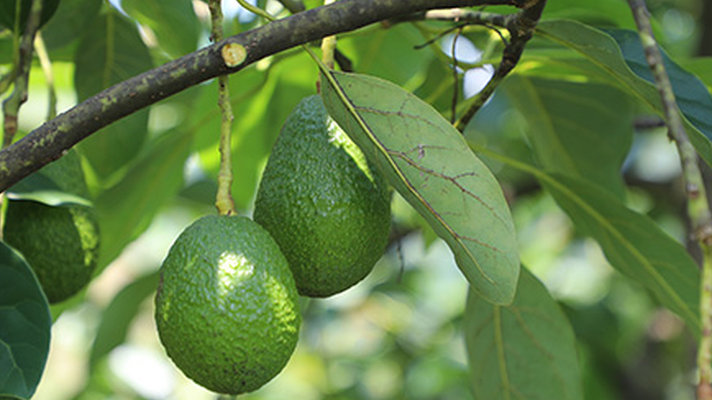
[INFO] estimated width of the green avocado at pixel column 322, row 202: 7 cm.
